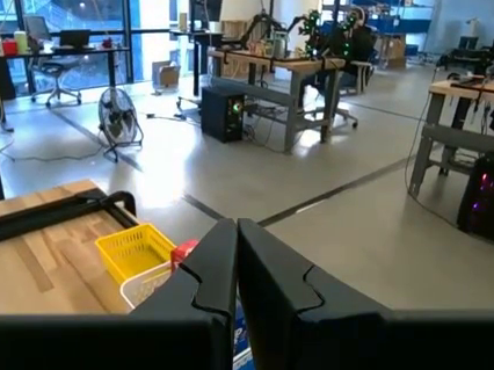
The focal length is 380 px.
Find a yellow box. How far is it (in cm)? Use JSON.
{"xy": [133, 249], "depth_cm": 71.9}
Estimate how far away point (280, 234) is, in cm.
237.5
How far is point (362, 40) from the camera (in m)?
3.696
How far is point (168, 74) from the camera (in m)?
5.679
